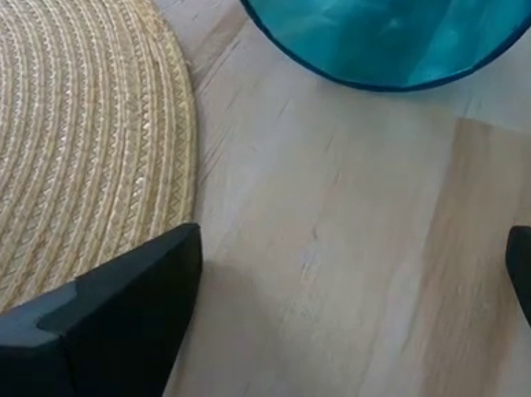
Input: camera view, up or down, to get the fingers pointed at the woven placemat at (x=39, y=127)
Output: up
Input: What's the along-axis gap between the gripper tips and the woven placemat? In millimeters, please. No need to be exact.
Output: 37
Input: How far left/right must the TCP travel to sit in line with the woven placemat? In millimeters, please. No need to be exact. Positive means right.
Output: -99
